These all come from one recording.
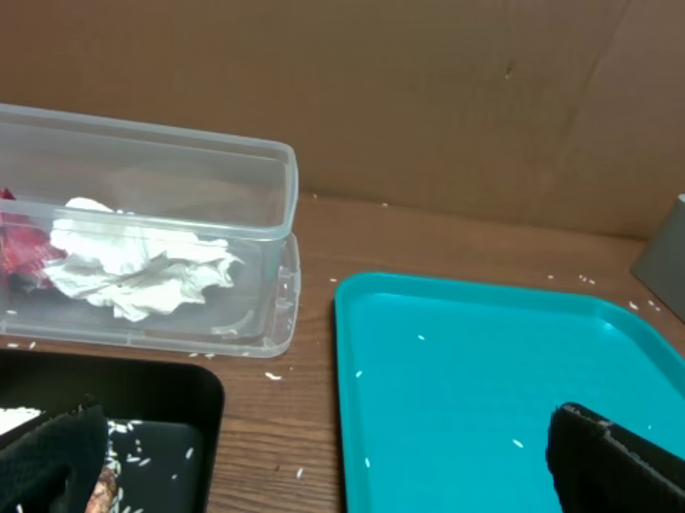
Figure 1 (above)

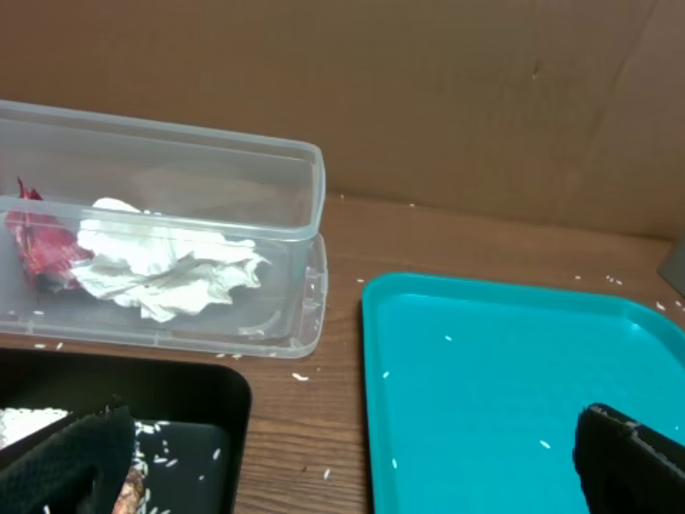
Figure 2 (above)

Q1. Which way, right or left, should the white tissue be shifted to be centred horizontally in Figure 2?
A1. Right.

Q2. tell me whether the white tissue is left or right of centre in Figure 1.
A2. Left.

